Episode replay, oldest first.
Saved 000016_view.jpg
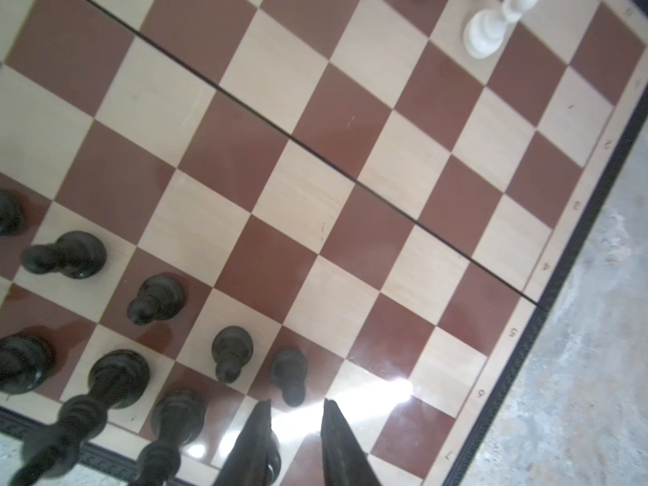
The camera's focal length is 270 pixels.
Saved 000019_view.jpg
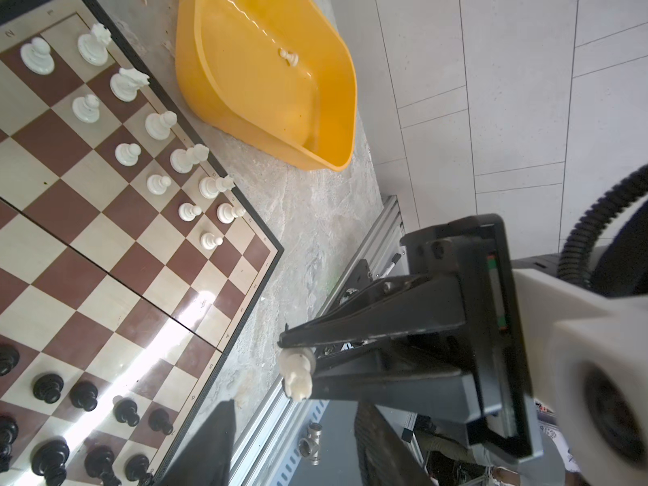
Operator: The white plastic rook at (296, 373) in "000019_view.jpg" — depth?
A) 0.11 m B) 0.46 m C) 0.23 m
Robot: A
